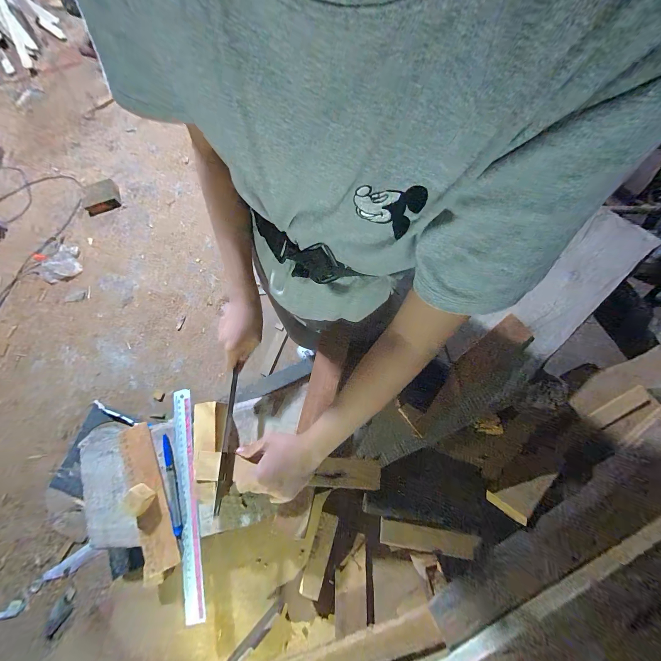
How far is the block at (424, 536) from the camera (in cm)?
44.0
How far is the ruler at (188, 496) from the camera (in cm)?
43.3
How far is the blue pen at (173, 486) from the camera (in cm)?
43.2
